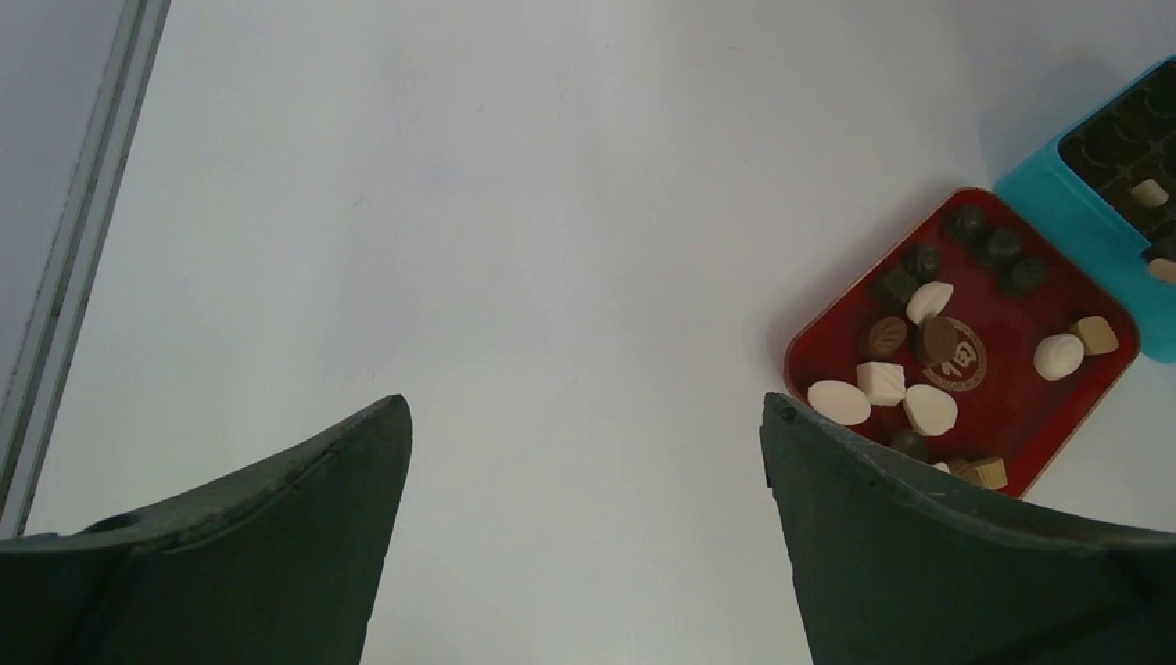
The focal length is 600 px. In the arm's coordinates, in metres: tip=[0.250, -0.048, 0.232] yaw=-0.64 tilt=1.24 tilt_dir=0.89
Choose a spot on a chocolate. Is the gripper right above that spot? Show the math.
Chocolate: pixel (884, 338)
Spot straight below the gripper: (553, 493)
Offset right in the image ≈ 0.220 m
Offset up in the image ≈ 0.100 m
Image right, in the arm's axes = (cos(yaw), sin(yaw)) = (cos(-0.64), sin(-0.64)) = (0.802, -0.597)
Image up, in the arm's axes = (-sin(yaw), cos(yaw)) = (0.597, 0.802)
Move = offset right × image right + offset up × image up = 0.220 × (0.802, -0.597) + 0.100 × (0.597, 0.802) = (0.236, -0.051) m
New position = tip + move = (0.250, -0.048) + (0.236, -0.051) = (0.486, -0.099) m
Distance to move = √(0.236² + (-0.051)²) = 0.241 m
Lined up (within 0.02 m)? 0.241 ≥ 0.02, so no
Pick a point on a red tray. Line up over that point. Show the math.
Red tray: pixel (1022, 412)
Spot straight below the gripper: (553, 493)
Offset right in the image ≈ 0.323 m
Offset up in the image ≈ 0.055 m
Image right, in the arm's axes = (cos(yaw), sin(yaw)) = (cos(-0.64), sin(-0.64)) = (0.802, -0.597)
Image up, in the arm's axes = (-sin(yaw), cos(yaw)) = (0.597, 0.802)
Move = offset right × image right + offset up × image up = 0.323 × (0.802, -0.597) + 0.055 × (0.597, 0.802) = (0.292, -0.149) m
New position = tip + move = (0.250, -0.048) + (0.292, -0.149) = (0.542, -0.197) m
Distance to move = √(0.292² + (-0.149)²) = 0.328 m
Lined up to begin with (within 0.02 m)? 0.328 ≥ 0.02, so no
